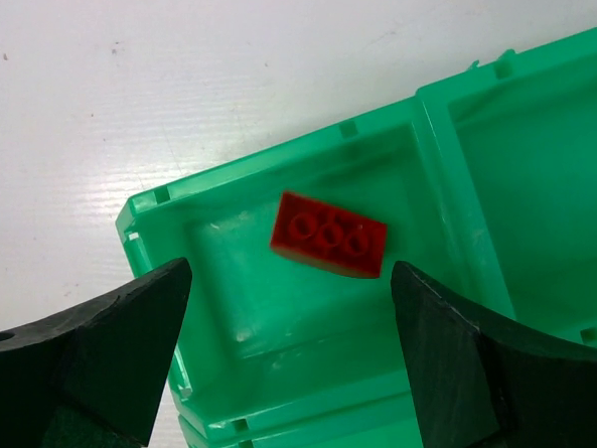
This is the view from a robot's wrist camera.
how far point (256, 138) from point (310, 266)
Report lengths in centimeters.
8.7 cm
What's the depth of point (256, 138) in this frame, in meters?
0.250 m
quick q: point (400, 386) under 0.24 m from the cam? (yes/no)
Yes
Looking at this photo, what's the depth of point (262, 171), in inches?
6.8 in
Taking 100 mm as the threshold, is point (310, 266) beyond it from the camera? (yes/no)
Yes
